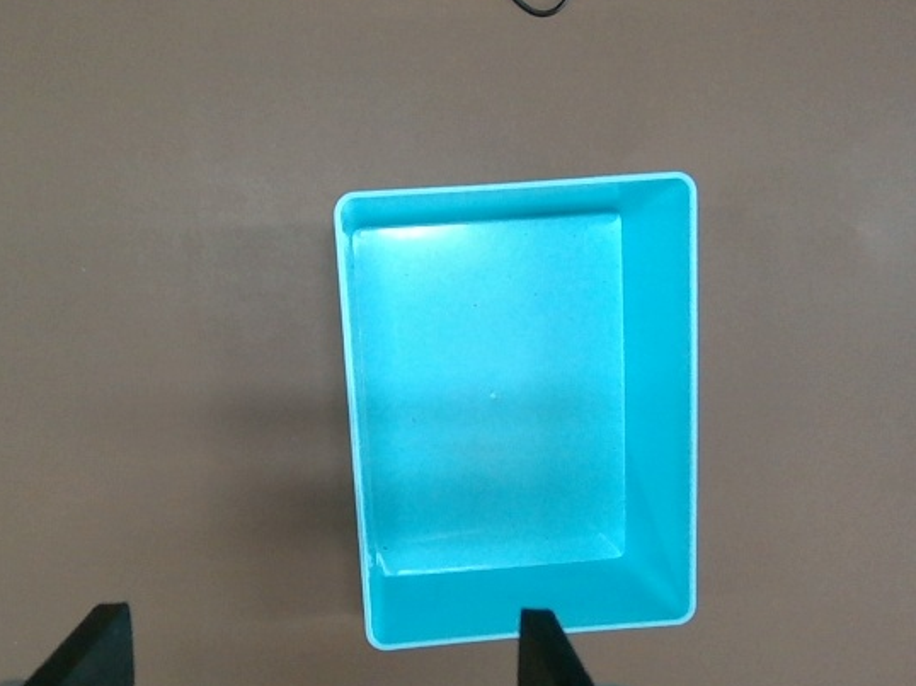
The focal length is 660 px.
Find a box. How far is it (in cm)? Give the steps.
Location: (663, 399)
Edges: (351, 421), (696, 400)
Span in the image = sqrt((696 - 351)^2 + (421 - 400)^2) = 346 px
Actual span ≈ 25.9 cm
Depth = focal length * actual span / span in the image = 660 * 25.9 / 346 = 49.4 cm
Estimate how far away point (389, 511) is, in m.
0.56
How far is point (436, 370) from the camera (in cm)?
54.5
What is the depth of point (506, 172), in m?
0.53
